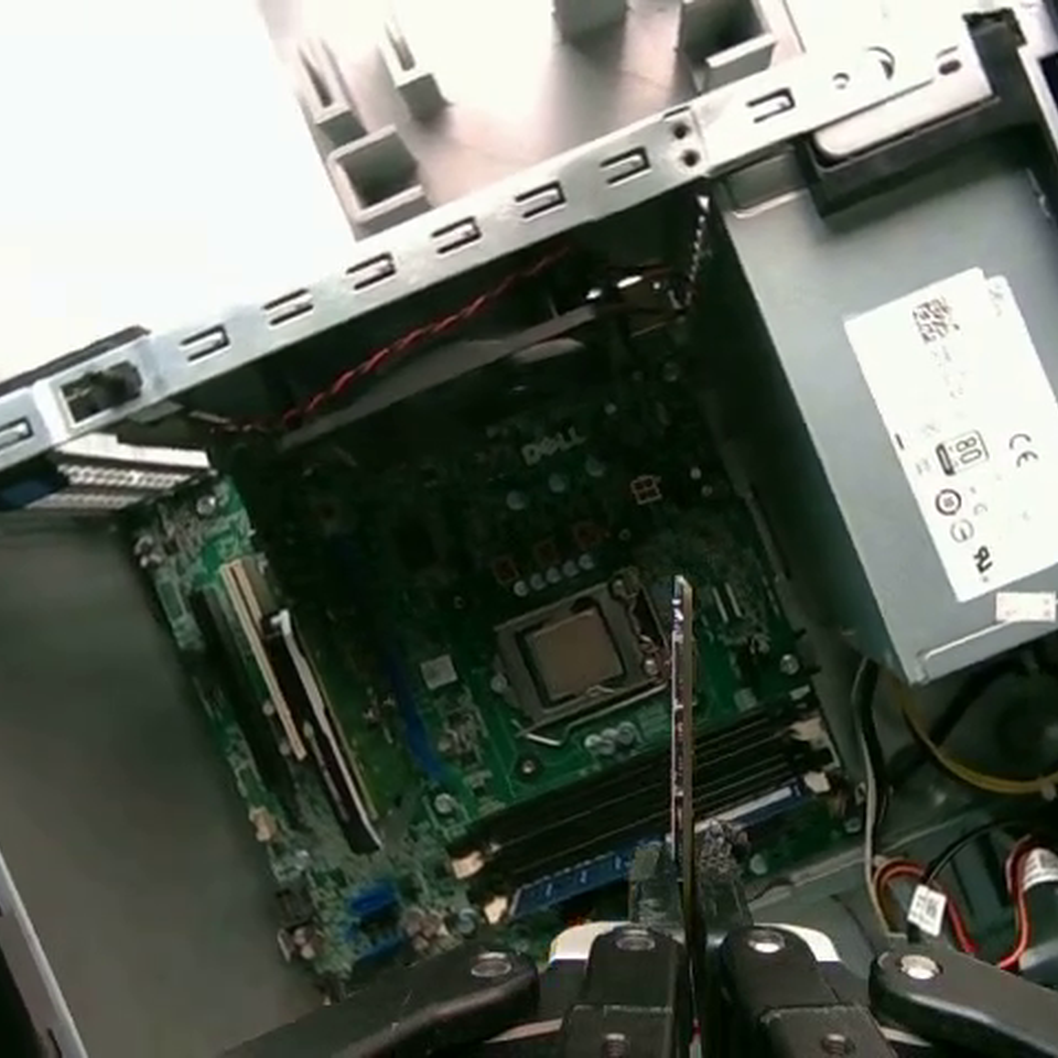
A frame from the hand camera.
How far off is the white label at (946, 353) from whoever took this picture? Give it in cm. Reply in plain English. From the viewpoint of this photo, the white label at (946, 353) is 22.2 centimetres away.
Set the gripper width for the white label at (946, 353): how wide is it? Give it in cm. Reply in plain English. Measured across, the white label at (946, 353) comes to 4.2 centimetres.
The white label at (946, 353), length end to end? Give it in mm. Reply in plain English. Physically, the white label at (946, 353) is about 77 millimetres in length.
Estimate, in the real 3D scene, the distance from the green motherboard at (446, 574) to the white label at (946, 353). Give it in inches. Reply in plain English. The 3D distance between the green motherboard at (446, 574) and the white label at (946, 353) comes to 8.8 inches.
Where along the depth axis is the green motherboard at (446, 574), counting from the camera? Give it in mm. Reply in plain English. The depth of the green motherboard at (446, 574) is 368 millimetres.
